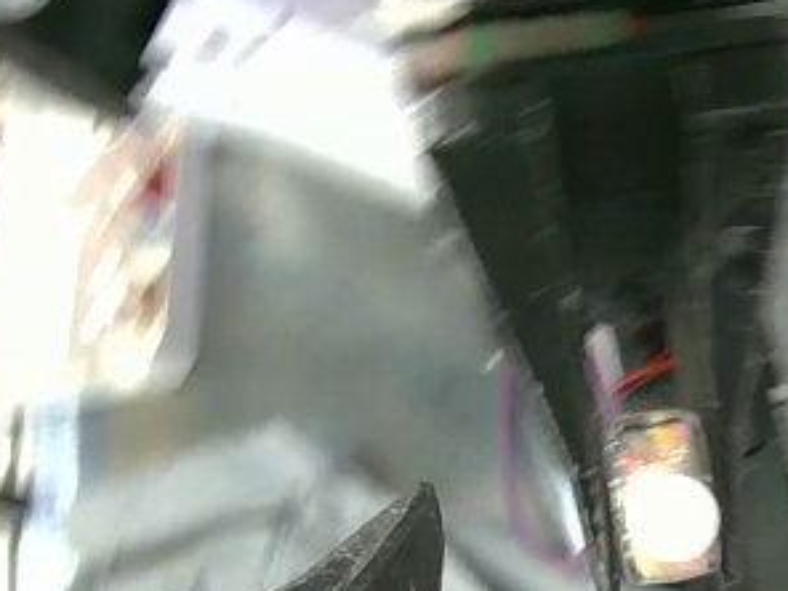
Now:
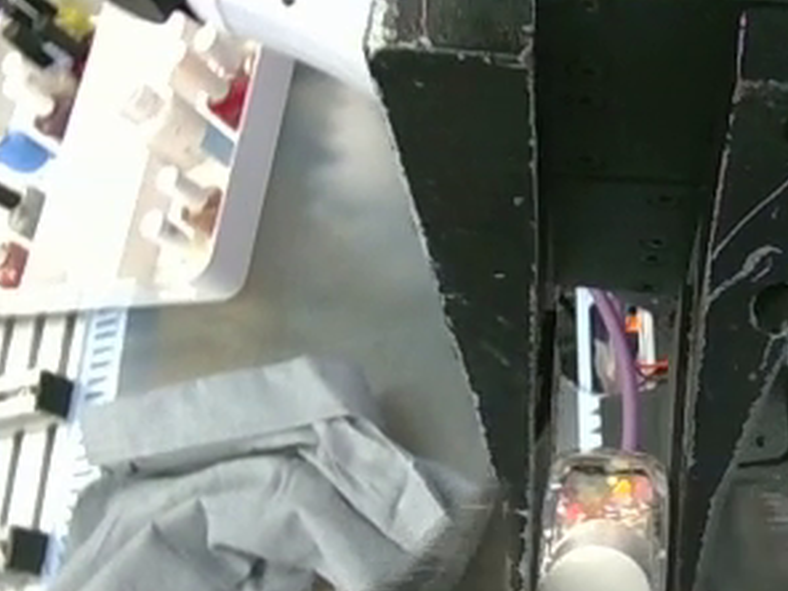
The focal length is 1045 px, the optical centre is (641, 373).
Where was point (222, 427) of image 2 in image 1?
[206, 503]
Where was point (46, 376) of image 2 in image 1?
[5, 475]
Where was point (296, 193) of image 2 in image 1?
[231, 271]
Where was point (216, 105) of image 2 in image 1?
[142, 190]
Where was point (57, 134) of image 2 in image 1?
out of view
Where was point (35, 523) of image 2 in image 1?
out of view
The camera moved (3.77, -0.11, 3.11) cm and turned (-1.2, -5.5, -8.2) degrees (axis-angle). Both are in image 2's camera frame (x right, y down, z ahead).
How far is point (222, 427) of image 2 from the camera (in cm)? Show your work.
In image 1: (206, 503)
Lens distortion: small
Corrected for the turn = (206, 503) rotated by (1.2, 5.5, 8.2) degrees = (308, 423)
Parallax in x = 308 - 222 = 86 px
Pixels from centre = 308 - 641 = -333 px
Depth = (focal length × move right - pixels from centre × move ahead) / parallax = (1045 × 3.77 - (-333) × 3.11) / 86 = (3939.65 - (-1035.63)) / 86 = 4975.28 / 86 = 57.9 cm
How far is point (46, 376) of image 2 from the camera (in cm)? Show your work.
In image 1: (5, 475)
Lens distortion: too large to triangulate
Depth by eye ≈ 69.3 cm
